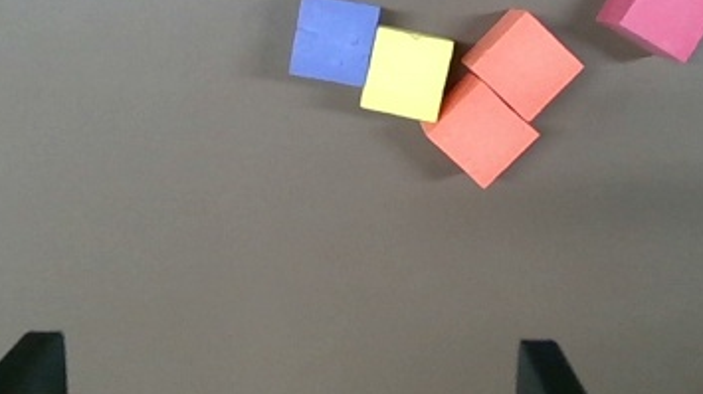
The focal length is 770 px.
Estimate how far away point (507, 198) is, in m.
0.653
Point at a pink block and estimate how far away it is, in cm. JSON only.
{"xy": [662, 6], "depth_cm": 56.8}
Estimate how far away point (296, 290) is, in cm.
66.6
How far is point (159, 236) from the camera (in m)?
0.661
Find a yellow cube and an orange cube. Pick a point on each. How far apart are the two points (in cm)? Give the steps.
Yellow cube: pixel (406, 76), depth ≈ 58.2 cm
Orange cube: pixel (482, 135), depth ≈ 58.6 cm
Difference across the image ≈ 7.3 cm
Depth difference = 58.6 - 58.2 = 0.4 cm
Straight-line distance = √(difference across the image² + depth difference²) = √(7.3² + 0.4²) = 7.3 cm
